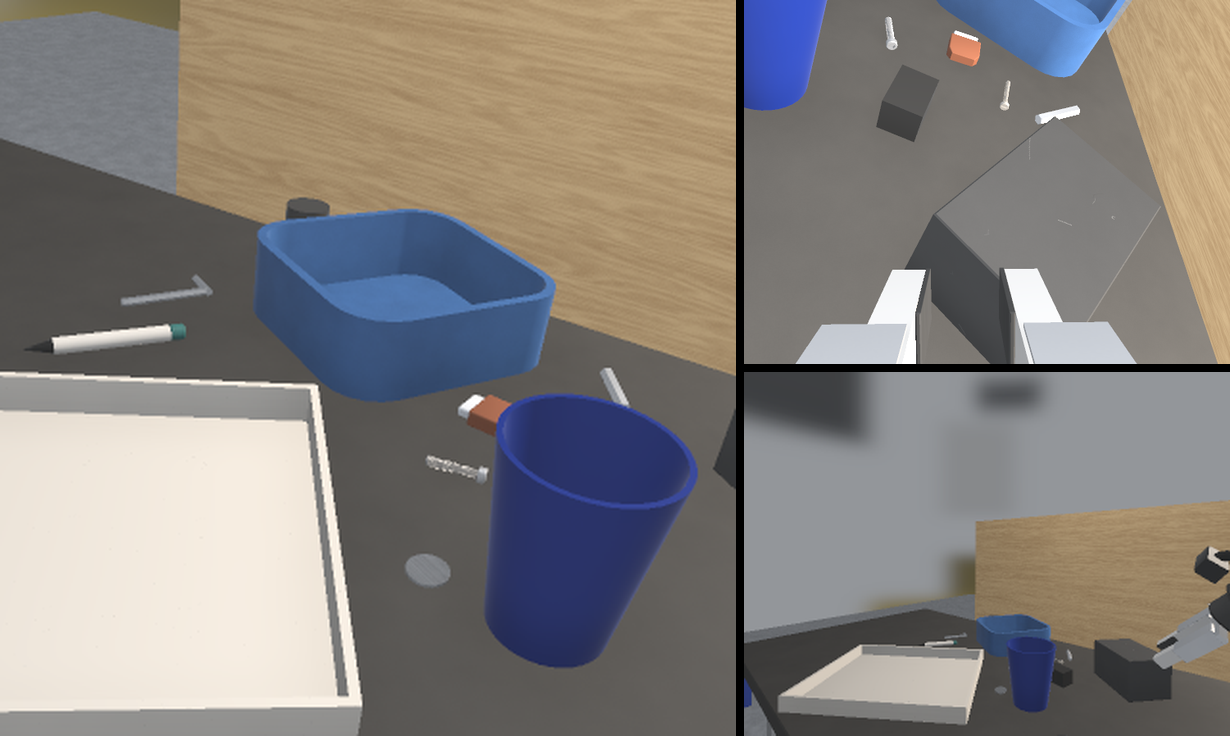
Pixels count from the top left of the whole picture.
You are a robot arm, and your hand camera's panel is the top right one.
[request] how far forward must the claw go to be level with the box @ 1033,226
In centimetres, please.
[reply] 5.3 cm
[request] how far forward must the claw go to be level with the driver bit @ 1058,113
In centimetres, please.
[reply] 21.8 cm
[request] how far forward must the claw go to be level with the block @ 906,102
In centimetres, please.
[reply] 14.2 cm
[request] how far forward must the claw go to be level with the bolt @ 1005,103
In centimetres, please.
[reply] 20.5 cm
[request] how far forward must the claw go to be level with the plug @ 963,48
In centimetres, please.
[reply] 23.2 cm
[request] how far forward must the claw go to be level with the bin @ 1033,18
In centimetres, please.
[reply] 24.0 cm
